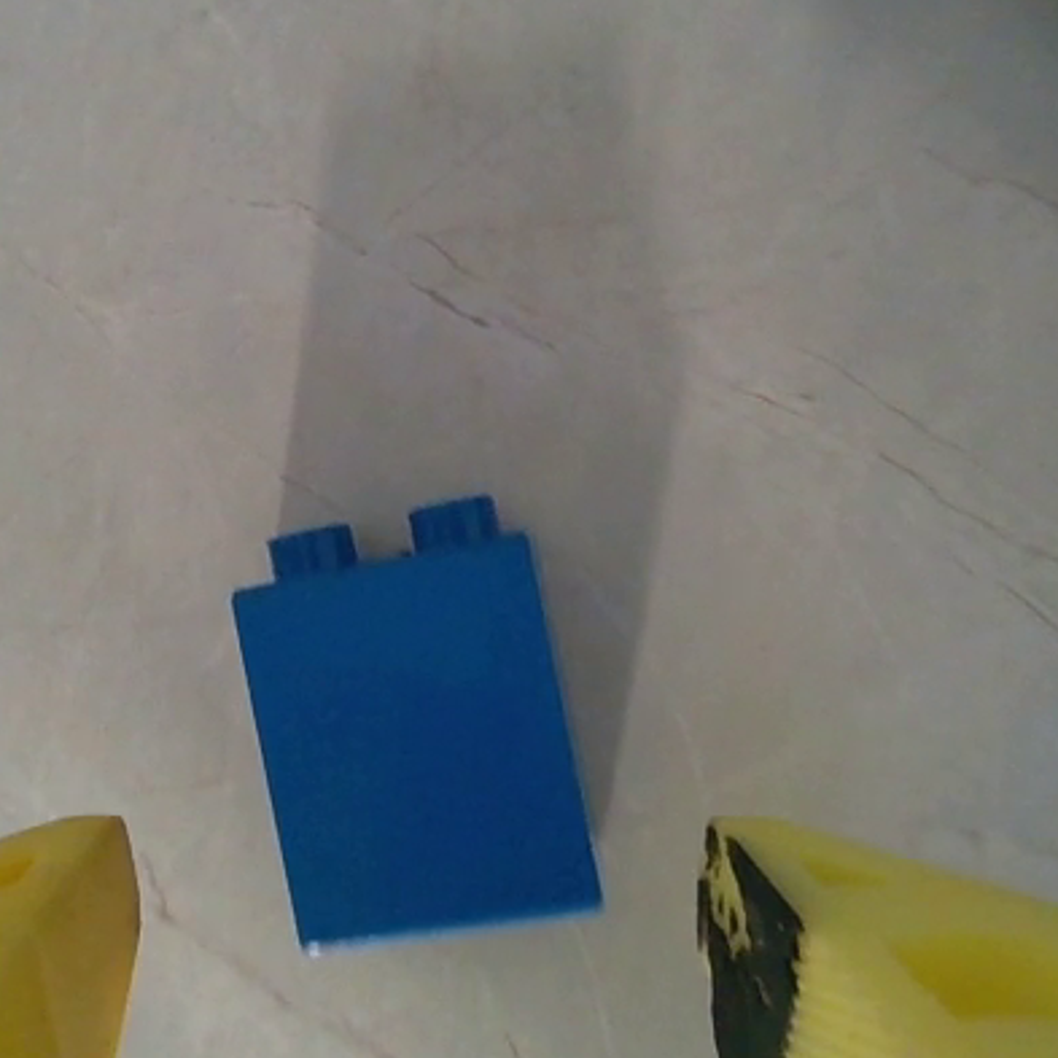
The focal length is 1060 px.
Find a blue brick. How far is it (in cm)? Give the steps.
Pixel: (413, 728)
Edges: (379, 559), (454, 931)
Apparent span = √((454 − 379)² + (931 − 559)²) = 379 px
True span ≈ 3.8 cm
Depth = focal length × true span / apparent span = 1060 × 3.8 / 379 = 10.6 cm
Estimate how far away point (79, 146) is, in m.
0.130
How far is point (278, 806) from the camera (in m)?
0.110
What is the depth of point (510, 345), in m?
0.121
